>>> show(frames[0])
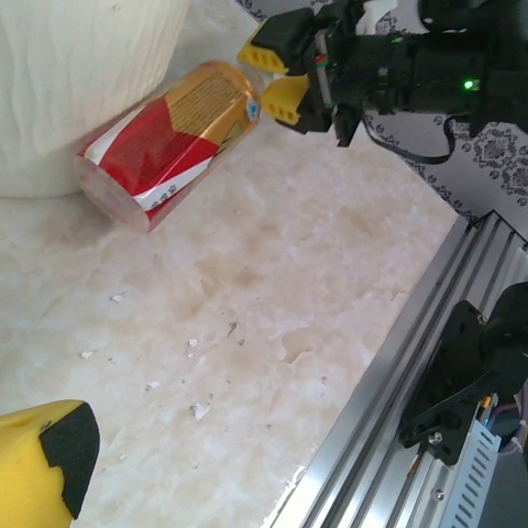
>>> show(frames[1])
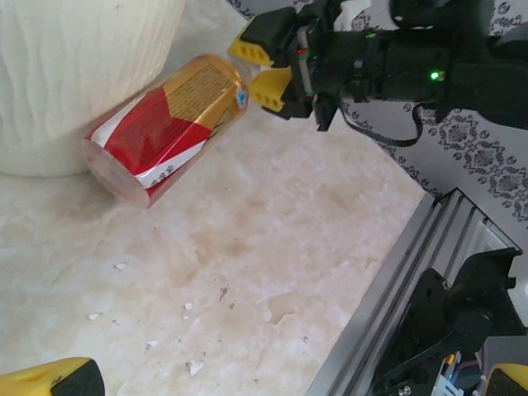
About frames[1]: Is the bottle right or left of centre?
Left
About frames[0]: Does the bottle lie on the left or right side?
Left
